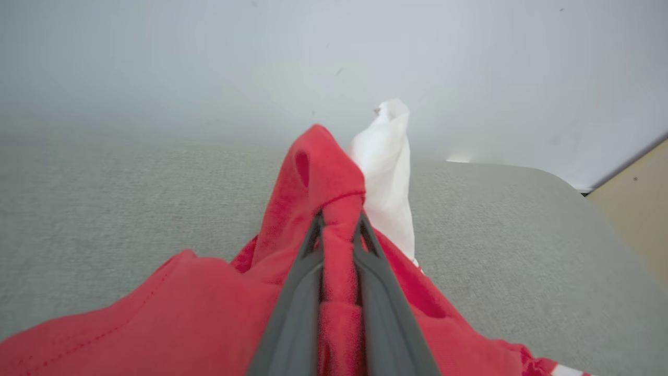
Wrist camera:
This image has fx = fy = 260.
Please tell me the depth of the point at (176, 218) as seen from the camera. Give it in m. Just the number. 0.184
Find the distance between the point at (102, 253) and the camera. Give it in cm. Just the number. 15.3
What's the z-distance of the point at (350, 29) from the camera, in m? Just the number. 0.393
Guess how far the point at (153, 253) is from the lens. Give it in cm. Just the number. 16.2
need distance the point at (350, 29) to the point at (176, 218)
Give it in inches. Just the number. 14.3
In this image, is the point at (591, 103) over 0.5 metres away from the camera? Yes.
